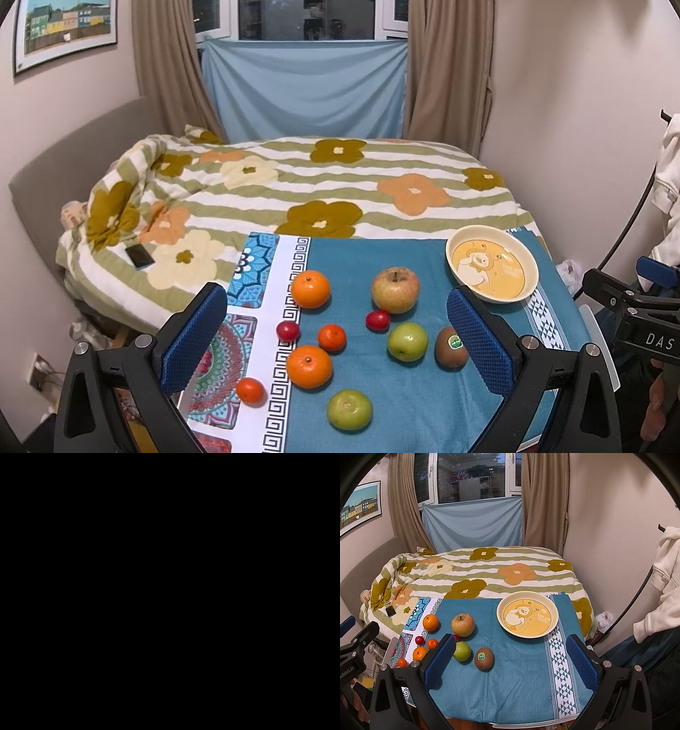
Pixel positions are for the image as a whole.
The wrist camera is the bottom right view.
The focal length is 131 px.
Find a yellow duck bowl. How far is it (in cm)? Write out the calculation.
Pixel: (500, 612)
Endpoints: (497, 614), (558, 614)
Size in pixels = 558 - 497 = 61 px
True size ≈ 20.0 cm
Distance = focal length · true size / size in pixels = 131 · 20.0 / 61 = 43.0 cm
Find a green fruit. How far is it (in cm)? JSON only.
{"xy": [461, 651], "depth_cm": 30.1}
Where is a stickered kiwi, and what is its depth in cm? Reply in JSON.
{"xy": [484, 658], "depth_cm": 29.8}
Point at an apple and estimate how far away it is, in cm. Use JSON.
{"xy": [462, 625], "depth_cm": 34.6}
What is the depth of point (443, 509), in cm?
119.2
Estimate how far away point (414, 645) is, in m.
0.339
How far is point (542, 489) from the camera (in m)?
0.987
